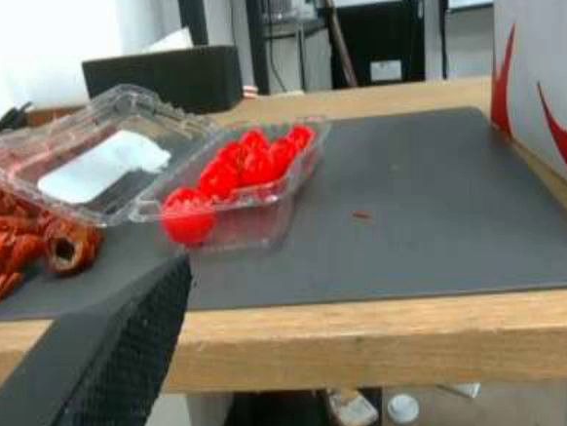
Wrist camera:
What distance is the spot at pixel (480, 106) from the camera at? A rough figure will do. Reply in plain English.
It's roughly 23 in from the lens.

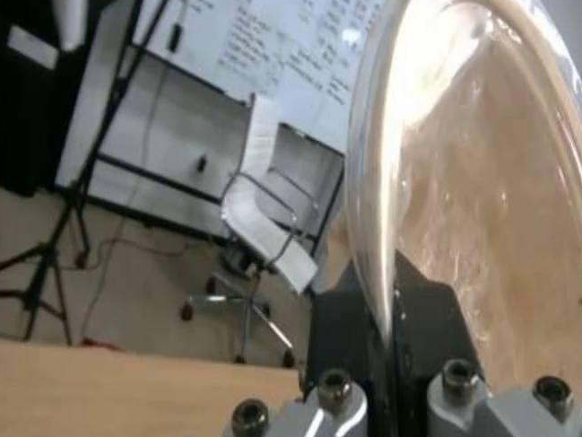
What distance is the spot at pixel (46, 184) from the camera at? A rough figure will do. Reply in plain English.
It's roughly 97 in from the lens.

